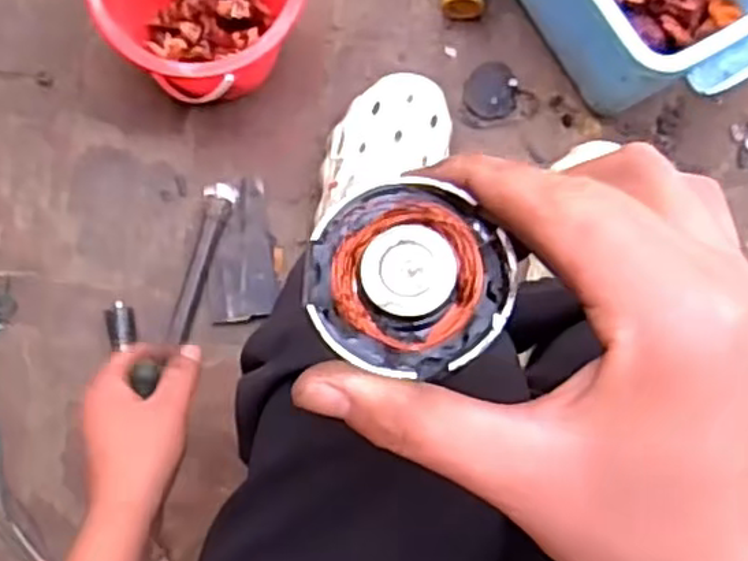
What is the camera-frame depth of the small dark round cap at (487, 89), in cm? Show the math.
Edges: (490, 61), (490, 124)
Actual size across the view: about 6.0 cm
Apparent size = 124 - 61 = 63 px
Focal length: about 850 px
Distance from the camera = focal length * actual size / apparent size = 850 * 6.0 / 63 = 81.0 cm
